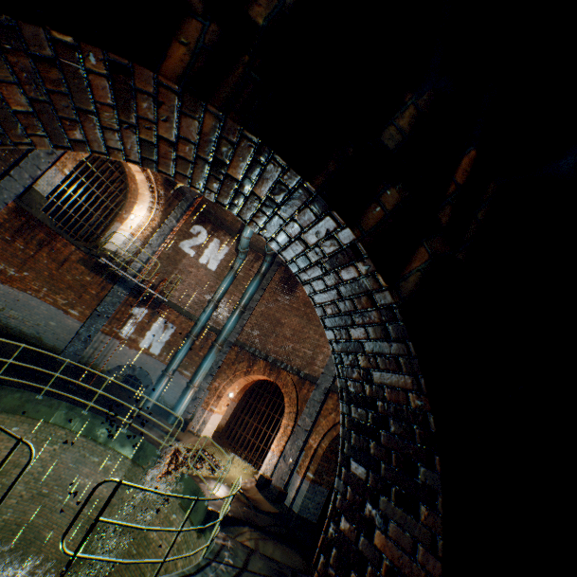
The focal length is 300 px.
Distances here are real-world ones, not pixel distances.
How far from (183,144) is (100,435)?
12063 mm

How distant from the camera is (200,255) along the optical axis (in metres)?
15.9

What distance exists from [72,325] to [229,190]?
46.7 feet

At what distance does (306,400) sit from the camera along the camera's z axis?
12.8 metres

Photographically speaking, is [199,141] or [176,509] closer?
[199,141]

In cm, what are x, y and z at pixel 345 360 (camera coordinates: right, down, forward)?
(35, 45, 188)

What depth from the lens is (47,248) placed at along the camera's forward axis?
11.4 meters

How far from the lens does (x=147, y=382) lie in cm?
1388

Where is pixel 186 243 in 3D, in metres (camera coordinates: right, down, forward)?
(-5.24, -2.27, 15.53)

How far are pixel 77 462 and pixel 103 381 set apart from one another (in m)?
3.64

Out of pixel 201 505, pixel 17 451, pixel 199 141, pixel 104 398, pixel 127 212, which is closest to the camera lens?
pixel 199 141

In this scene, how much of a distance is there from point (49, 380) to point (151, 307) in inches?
189

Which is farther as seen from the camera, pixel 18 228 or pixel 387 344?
pixel 18 228

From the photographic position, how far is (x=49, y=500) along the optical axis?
9739mm

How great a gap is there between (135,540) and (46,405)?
5144 mm

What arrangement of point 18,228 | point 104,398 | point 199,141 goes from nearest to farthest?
point 199,141
point 18,228
point 104,398

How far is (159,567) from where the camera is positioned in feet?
15.7

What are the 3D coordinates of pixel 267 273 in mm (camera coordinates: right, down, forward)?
(-1126, -813, 16412)

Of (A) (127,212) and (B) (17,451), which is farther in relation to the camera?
(A) (127,212)

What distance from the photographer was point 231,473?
12922 millimetres

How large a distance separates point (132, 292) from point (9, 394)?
20.2 feet

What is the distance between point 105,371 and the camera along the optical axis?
13.4 meters

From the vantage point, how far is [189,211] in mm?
15066
